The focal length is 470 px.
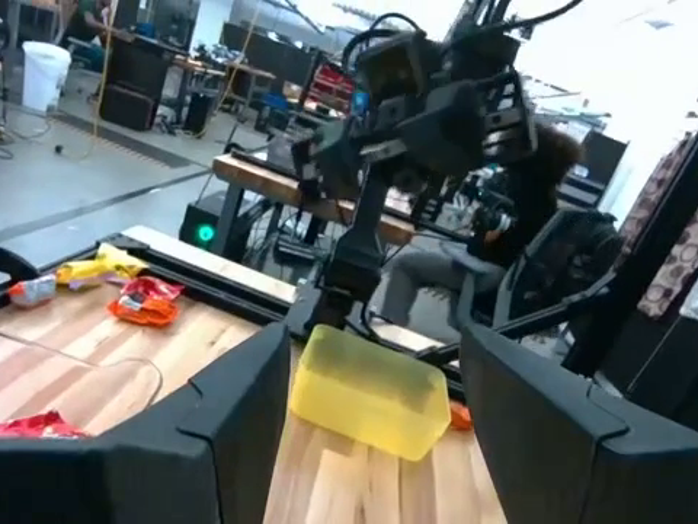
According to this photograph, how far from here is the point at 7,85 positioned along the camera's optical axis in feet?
14.680

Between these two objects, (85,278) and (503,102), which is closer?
(503,102)

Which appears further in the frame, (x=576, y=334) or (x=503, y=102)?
(x=576, y=334)

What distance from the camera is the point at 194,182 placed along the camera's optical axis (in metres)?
4.492

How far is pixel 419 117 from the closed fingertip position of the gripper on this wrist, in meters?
0.229

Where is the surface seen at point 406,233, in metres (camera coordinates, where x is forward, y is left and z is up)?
(1.715, -0.207, 0.102)

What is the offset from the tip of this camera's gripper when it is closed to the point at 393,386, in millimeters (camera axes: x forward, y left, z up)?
(456, -45, -129)

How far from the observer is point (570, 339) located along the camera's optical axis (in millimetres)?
684

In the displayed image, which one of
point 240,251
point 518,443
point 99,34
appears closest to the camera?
point 518,443

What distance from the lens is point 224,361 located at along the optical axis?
0.081 m

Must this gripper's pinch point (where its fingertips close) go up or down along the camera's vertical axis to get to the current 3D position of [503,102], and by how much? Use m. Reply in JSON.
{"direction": "up", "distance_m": 0.131}

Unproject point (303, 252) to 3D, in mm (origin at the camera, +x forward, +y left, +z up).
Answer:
(2867, 280, 56)

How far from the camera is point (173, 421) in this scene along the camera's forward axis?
0.061 meters

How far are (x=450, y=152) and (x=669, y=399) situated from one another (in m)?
2.736

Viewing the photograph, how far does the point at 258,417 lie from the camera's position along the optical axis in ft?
0.248

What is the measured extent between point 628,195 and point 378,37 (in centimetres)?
418.9

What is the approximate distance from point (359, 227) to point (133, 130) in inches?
215.63

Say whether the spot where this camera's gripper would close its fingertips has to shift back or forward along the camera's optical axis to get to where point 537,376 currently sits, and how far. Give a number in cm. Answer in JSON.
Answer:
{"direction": "back", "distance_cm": 3.1}

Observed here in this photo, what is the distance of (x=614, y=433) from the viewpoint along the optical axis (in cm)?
6.1

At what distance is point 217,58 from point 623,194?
4400 mm

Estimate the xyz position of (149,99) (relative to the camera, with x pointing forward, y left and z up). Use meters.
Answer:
(5.223, 2.246, 1.819)

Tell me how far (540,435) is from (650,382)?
10.508 ft

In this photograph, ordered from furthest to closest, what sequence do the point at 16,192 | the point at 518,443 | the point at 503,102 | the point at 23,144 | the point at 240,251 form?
the point at 23,144
the point at 16,192
the point at 240,251
the point at 503,102
the point at 518,443

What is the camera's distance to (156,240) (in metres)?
0.827

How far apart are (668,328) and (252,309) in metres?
2.986

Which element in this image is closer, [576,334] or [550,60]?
[576,334]

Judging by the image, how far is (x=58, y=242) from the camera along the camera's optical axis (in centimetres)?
257.9
